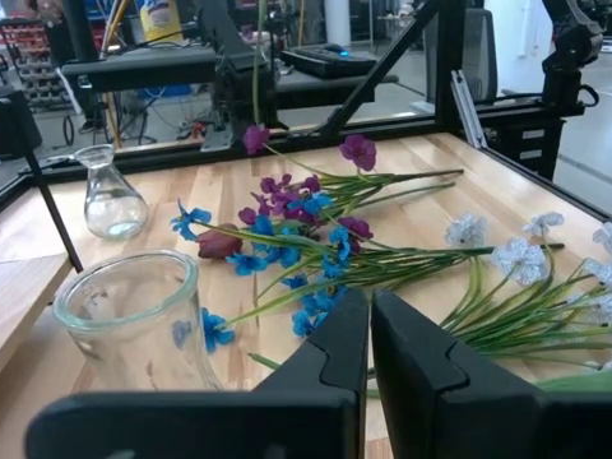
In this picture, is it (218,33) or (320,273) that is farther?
(218,33)

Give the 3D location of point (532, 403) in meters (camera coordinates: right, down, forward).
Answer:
(0.020, 0.015, 0.035)

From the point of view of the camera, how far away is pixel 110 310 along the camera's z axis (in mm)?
166

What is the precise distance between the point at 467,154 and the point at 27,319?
64.9 cm

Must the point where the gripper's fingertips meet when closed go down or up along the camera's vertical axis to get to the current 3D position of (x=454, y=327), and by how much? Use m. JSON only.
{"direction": "down", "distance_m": 0.055}

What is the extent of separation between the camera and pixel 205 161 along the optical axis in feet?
2.56

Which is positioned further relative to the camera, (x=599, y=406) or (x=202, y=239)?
(x=202, y=239)

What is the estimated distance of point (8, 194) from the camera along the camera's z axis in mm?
695

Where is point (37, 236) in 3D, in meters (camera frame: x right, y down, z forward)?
(-0.360, 0.010, 0.574)

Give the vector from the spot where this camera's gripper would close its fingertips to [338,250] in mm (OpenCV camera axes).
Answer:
(12, -2, 255)

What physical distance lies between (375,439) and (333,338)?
179mm

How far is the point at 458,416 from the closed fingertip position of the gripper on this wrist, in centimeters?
5.9

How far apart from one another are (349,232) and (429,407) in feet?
1.01

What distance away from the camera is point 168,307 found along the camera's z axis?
143 millimetres

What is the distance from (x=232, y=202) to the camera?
61.0 centimetres

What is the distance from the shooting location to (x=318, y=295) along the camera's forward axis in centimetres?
35.6

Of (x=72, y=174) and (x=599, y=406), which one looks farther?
(x=72, y=174)

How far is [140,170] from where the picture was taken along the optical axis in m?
0.77

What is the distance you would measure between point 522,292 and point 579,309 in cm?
4.5

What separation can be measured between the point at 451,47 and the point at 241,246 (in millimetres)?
567

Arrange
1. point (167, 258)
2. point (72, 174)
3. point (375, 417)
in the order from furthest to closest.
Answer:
point (72, 174) > point (375, 417) > point (167, 258)

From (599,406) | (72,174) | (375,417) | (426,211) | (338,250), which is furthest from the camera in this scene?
(72,174)

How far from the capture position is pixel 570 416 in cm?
3.3

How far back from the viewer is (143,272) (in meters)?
0.18

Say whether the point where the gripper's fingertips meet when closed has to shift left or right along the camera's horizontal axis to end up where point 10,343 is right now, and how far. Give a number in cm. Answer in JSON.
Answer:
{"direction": "left", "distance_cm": 23.5}

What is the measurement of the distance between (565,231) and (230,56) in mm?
541

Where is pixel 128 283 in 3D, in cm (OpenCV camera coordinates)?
(-7.3, 2.2, 17.4)
